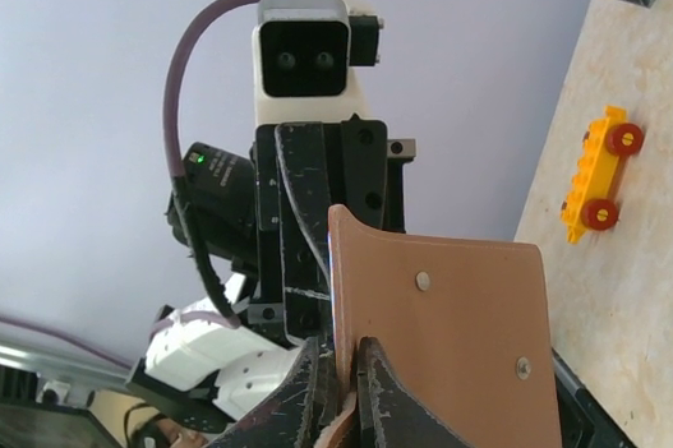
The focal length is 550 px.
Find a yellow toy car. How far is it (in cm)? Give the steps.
Location: (612, 142)
Edge pixels: (581, 234), (623, 110)
Size in pixels = √((623 − 581)² + (234 − 110)²) = 131 px
True size ≈ 11.0 cm
Depth = focal length × true size ÷ size in pixels = 550 × 11.0 ÷ 131 = 46.2 cm
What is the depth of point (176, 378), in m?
0.532
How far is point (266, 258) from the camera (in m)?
0.273
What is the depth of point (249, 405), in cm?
55.0
